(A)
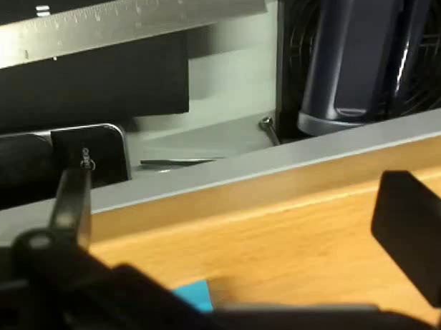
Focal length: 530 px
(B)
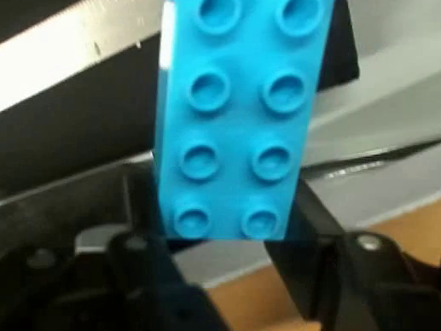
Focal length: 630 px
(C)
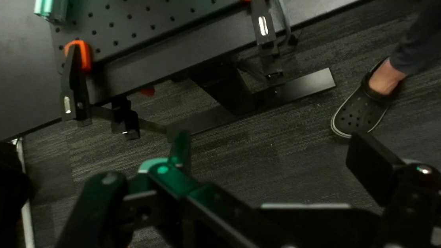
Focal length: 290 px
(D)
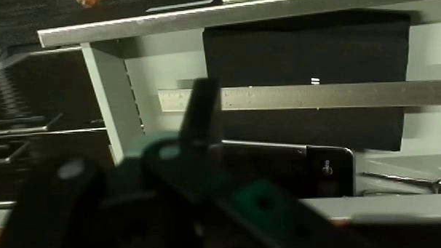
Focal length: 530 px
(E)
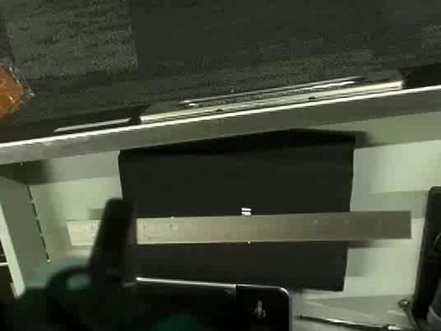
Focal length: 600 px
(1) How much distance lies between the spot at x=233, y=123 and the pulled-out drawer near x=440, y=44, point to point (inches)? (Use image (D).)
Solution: 10 inches
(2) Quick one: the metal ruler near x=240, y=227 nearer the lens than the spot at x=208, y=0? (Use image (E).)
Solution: yep
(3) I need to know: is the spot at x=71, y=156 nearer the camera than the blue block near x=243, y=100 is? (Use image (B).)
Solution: nope
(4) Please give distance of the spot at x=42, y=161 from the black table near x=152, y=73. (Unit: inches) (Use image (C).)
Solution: 51 inches
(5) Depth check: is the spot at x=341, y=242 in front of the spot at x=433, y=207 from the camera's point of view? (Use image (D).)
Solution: yep
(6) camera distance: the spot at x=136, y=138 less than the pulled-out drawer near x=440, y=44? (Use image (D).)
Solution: nope
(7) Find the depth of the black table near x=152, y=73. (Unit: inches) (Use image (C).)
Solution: 18 inches
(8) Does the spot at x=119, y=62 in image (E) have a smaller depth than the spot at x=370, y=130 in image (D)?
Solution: nope
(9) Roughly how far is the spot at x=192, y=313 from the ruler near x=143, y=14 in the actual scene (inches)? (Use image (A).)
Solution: 12 inches
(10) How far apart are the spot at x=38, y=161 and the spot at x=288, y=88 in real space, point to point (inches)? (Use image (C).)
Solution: 49 inches
